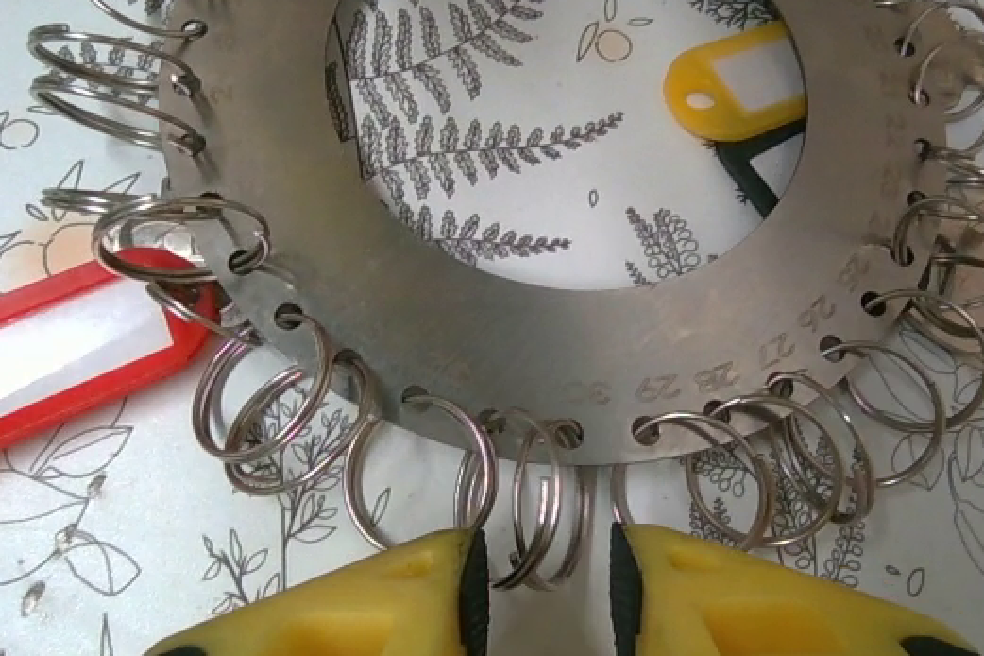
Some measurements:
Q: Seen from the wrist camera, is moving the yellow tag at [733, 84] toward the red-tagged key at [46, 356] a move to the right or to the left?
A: left
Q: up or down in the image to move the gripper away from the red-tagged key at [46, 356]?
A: down
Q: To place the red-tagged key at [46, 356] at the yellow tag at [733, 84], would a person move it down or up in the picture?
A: up
